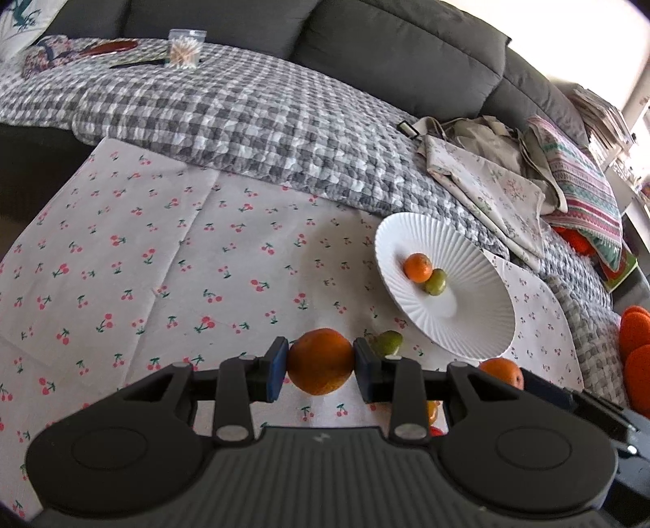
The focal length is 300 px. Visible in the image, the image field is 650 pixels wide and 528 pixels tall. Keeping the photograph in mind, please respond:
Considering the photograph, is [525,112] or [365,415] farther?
[525,112]

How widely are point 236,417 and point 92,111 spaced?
0.468 meters

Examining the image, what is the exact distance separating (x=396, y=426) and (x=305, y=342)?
82 mm

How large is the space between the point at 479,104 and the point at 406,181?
60.3cm

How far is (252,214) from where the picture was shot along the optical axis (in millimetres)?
340

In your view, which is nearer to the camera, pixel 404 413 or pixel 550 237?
pixel 404 413

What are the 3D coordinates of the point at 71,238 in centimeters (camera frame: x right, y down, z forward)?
(-25.2, -3.5, 22.8)

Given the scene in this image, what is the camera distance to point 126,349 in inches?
7.74

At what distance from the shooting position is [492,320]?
1.091 ft

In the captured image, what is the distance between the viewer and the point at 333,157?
391 mm

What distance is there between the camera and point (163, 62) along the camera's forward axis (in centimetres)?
42.7

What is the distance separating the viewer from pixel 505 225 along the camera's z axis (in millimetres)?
486

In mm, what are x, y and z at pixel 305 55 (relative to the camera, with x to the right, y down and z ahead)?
(-43, -606, 685)

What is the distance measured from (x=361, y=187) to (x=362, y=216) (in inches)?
1.66

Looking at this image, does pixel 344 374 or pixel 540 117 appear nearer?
pixel 344 374

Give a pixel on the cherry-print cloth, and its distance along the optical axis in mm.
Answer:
(162,264), 257 mm

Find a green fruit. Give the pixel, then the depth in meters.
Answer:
(387, 342), 0.266 meters

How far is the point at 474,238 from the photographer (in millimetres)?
445

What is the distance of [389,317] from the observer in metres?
0.312
